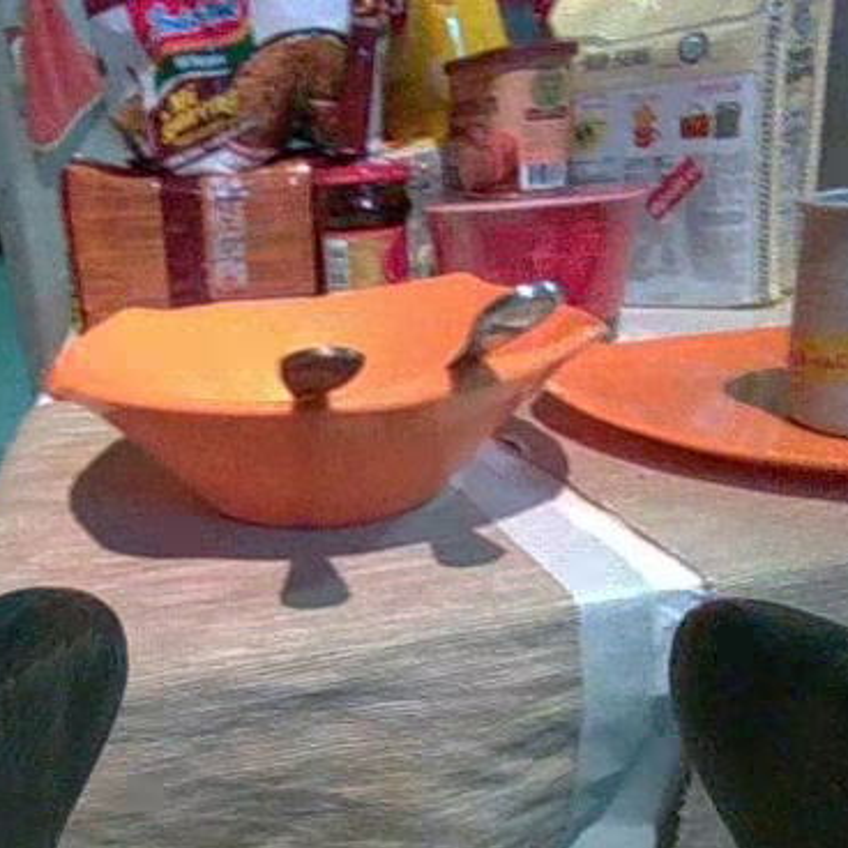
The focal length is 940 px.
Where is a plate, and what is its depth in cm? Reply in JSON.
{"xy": [703, 392], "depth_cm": 39.0}
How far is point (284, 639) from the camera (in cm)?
24.3
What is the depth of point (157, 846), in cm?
25.3
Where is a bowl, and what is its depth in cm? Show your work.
Pixel: (570, 240)
Edge pixels: (427, 212), (627, 256)
Span in pixels = √((627 - 427)² + (256 - 212)²) = 205 px
Physical span ≈ 11.3 cm
Distance from the camera = focal length × physical span / span in pixels = 940 × 11.3 / 205 = 51.8 cm
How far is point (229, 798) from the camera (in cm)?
24.9
